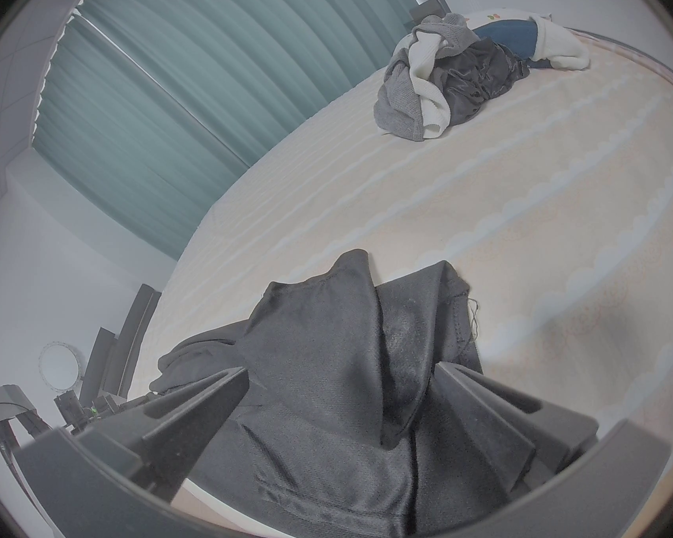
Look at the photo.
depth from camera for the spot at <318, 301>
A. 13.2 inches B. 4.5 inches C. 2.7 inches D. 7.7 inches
D
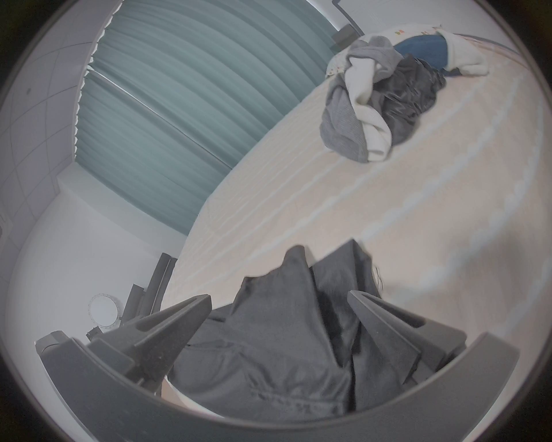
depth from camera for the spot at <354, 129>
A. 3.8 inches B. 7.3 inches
B
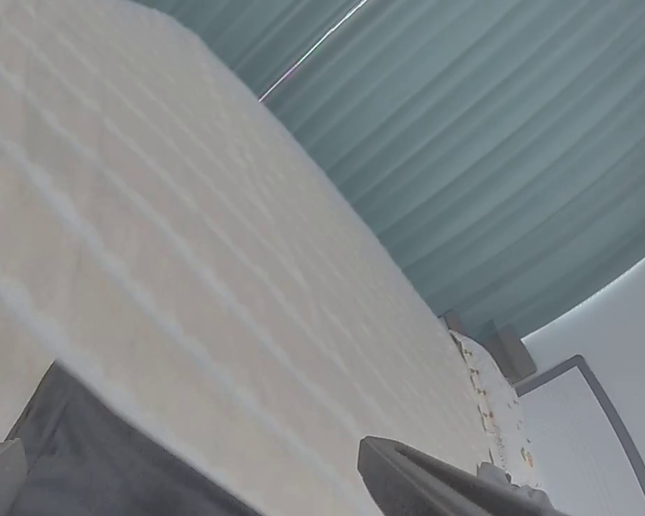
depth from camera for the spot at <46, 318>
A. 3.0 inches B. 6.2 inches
B
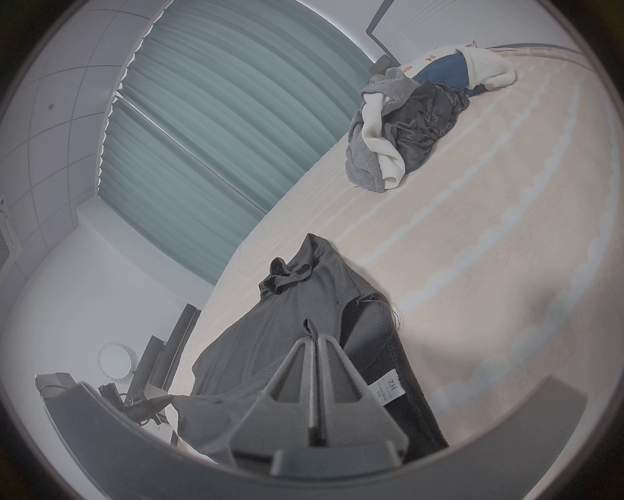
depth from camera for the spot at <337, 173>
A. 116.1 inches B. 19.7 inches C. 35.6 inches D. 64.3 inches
B
